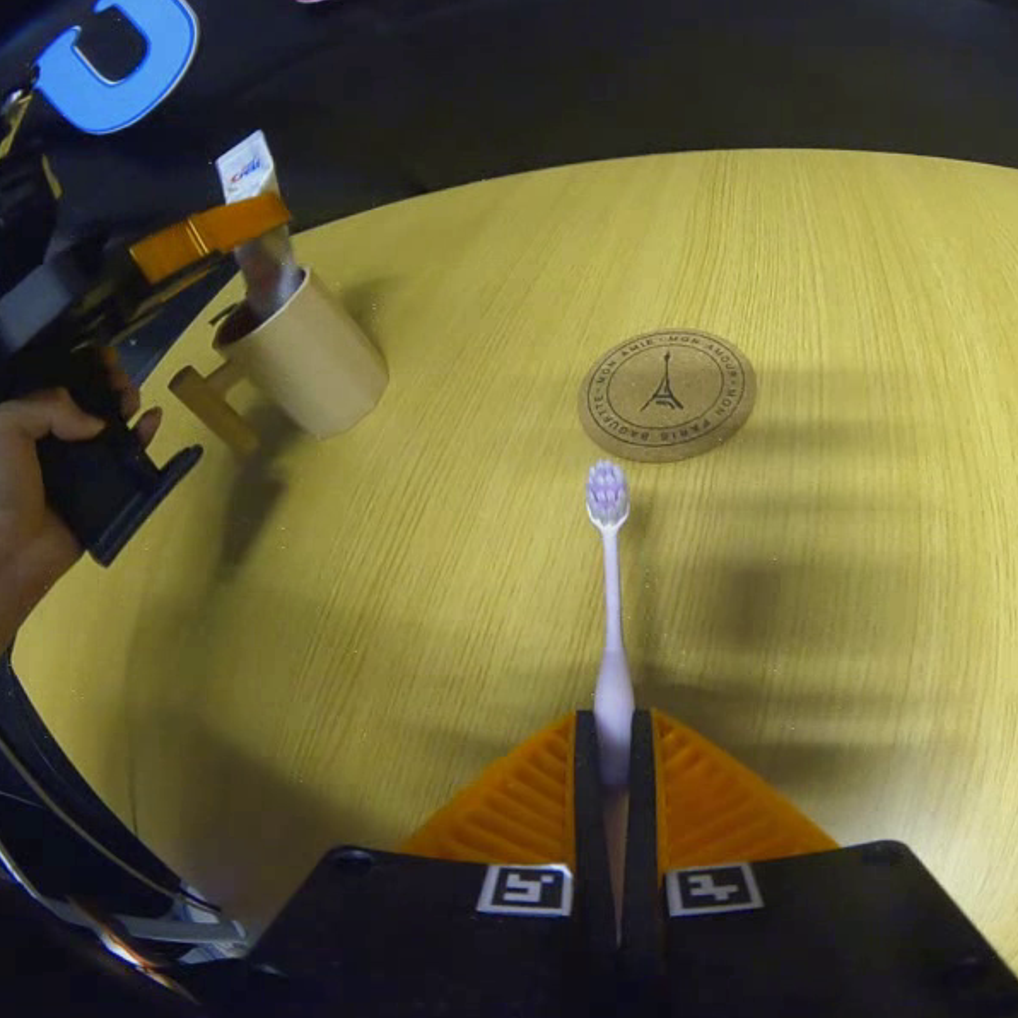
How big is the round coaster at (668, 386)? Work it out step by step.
Physical span ≈ 8.5 cm
Edge pixels: (581, 396), (754, 396)
Apparent span = 754 − 581 = 173 px
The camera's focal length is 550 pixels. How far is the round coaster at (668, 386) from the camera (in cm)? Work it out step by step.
Distance from the camera = focal length × physical span ÷ apparent span = 550 × 8.5 ÷ 173 = 27.0 cm
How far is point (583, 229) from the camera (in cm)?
37.4
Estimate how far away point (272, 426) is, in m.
0.35
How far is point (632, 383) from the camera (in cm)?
26.9
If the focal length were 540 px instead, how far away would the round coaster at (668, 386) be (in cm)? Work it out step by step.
Distance from the camera = focal length × physical span ÷ apparent span = 540 × 8.5 ÷ 173 = 26.5 cm
